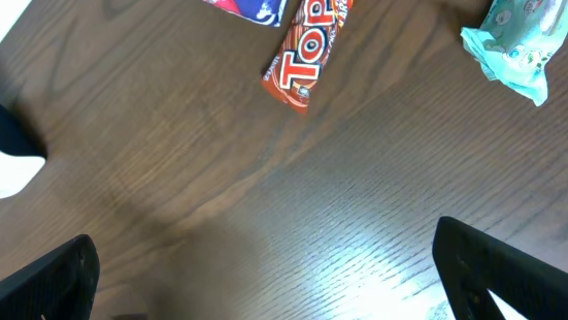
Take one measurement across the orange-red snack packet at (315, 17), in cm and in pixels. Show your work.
Real size ≈ 4.1 cm
Opposite edges: (298, 9), (340, 29)
Size in the image = sqrt((340 - 298)^2 + (29 - 9)^2) = 47 px
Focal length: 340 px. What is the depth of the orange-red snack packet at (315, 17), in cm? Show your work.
Distance = focal length * real size / size in the image = 340 * 4.1 / 47 = 29.7 cm
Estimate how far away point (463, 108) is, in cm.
27.8
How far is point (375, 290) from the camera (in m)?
0.314
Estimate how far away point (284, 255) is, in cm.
33.9
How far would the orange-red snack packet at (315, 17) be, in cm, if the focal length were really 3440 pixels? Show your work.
Distance = focal length * real size / size in the image = 3440 * 4.1 / 47 = 300.1 cm
